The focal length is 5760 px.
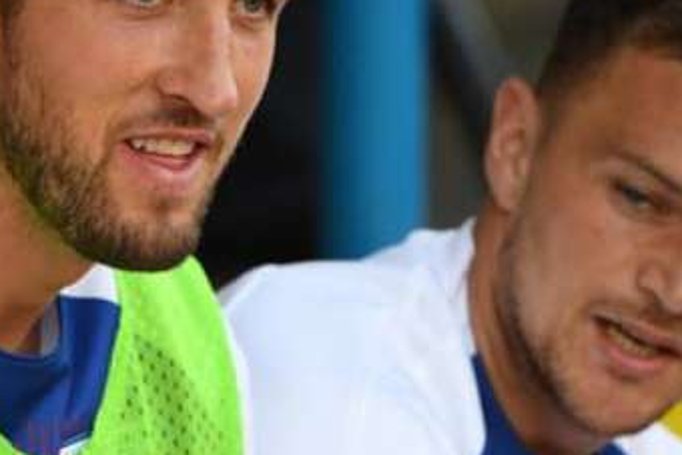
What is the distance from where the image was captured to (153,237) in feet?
13.6

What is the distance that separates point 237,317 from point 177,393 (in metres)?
0.66

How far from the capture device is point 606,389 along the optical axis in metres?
5.11

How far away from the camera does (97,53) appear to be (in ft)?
13.5

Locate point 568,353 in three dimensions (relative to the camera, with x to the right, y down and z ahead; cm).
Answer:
(20, 11, 512)

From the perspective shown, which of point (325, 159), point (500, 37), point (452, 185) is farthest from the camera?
point (500, 37)

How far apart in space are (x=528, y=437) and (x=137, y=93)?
4.15 feet

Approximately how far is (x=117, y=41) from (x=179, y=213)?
0.46 feet

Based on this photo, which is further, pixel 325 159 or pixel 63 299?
pixel 325 159

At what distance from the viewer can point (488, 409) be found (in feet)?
17.1

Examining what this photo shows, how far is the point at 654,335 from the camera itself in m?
5.14

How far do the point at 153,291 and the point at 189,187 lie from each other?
47 cm

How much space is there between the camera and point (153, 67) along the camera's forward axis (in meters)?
4.10

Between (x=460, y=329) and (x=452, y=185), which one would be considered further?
(x=452, y=185)

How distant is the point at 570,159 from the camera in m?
5.26

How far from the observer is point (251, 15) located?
425cm

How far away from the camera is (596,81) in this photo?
17.4ft

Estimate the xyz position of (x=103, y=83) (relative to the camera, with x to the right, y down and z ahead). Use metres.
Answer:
(-0.17, -0.10, 4.10)

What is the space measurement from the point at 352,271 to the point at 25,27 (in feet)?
4.00

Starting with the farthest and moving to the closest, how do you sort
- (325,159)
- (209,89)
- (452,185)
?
(452,185) > (325,159) > (209,89)

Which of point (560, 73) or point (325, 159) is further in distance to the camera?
point (325, 159)

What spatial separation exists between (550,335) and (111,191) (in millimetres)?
1093

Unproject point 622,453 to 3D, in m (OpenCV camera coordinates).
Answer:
(0.27, 0.21, 5.45)
